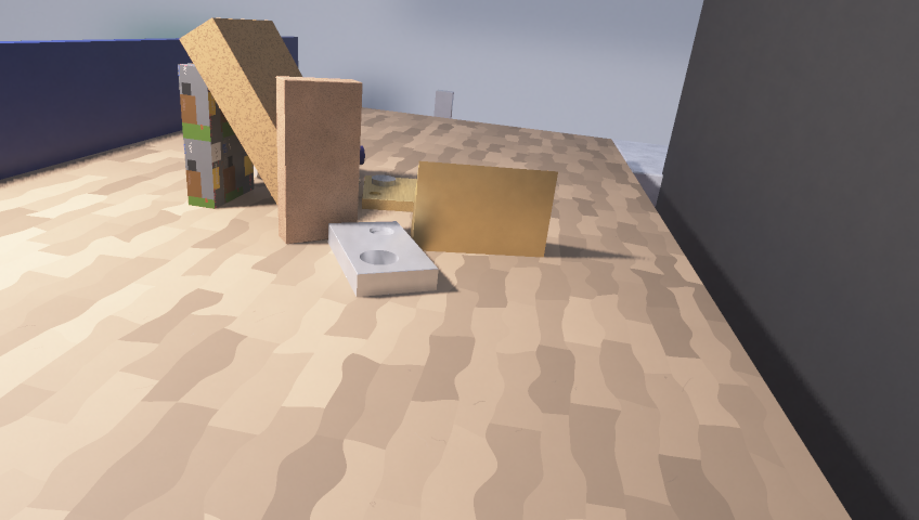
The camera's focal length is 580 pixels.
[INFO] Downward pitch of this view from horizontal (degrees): 22 deg
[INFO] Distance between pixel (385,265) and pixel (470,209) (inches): 5.6 inches
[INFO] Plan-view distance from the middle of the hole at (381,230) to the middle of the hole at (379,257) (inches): 3.0 inches
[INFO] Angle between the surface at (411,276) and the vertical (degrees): 1 deg
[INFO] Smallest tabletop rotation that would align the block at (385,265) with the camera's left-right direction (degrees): 68 deg
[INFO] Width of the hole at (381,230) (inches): 1.1 inches
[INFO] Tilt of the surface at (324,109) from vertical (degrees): 0 deg
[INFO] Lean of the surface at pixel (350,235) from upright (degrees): 90 deg
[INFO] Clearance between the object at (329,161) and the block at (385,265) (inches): 0.4 inches
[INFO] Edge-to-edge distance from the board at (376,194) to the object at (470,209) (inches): 3.3 inches
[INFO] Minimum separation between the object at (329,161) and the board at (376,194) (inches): 3.3 inches
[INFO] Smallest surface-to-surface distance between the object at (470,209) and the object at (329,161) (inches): 2.5 inches
